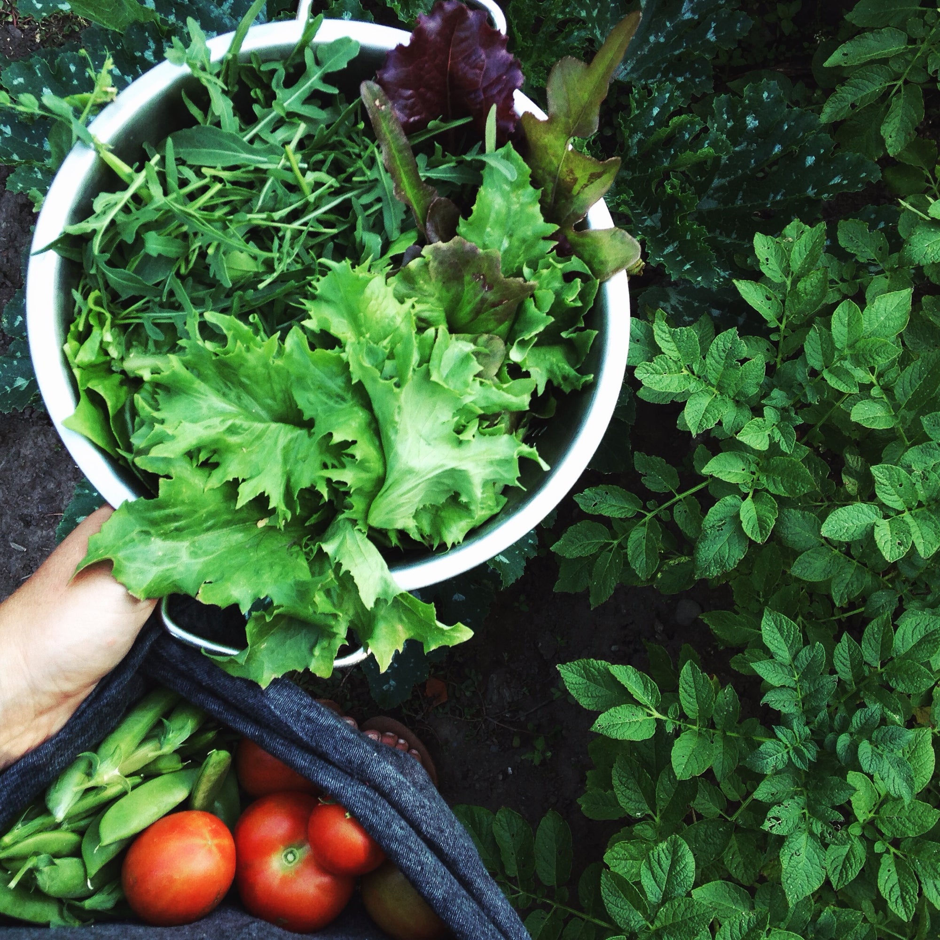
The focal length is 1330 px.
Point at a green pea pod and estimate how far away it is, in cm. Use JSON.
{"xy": [107, 754], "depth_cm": 67.2}
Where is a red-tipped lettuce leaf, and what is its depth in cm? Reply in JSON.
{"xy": [572, 165], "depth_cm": 55.6}
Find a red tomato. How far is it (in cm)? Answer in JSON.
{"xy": [285, 865], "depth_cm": 70.5}
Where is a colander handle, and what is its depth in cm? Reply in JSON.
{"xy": [231, 649], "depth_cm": 60.5}
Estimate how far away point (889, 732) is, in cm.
59.3
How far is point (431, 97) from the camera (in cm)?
56.4
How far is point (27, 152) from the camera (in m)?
0.651
